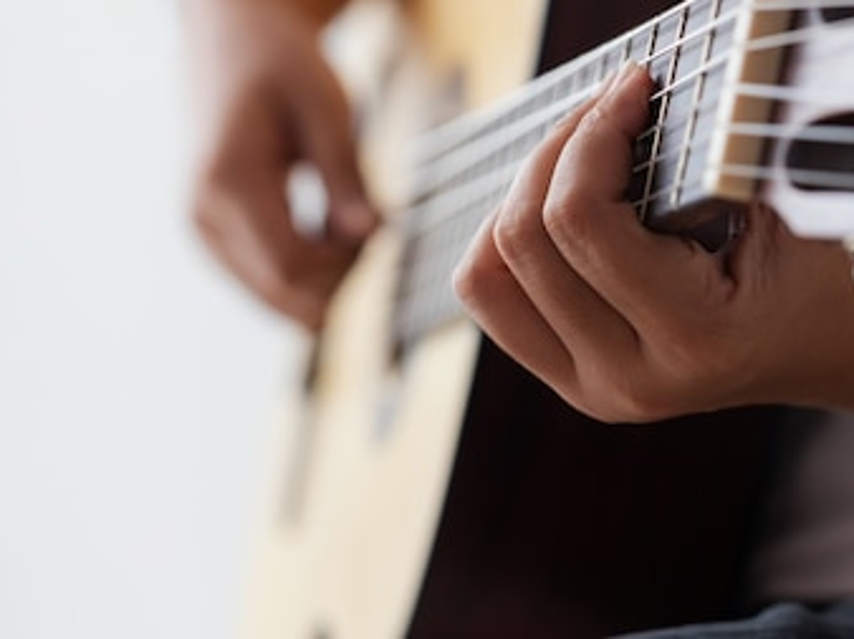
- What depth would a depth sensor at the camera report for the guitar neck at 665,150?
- Close to 113 cm.
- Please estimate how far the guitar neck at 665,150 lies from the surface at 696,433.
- Straight line: 41 cm.
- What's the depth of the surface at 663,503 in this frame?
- Approximately 153 cm.
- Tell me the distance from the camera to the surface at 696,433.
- About 151 cm from the camera.
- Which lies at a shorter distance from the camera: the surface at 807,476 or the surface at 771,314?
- Closer: the surface at 771,314
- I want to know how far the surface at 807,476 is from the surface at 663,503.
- About 8 cm.
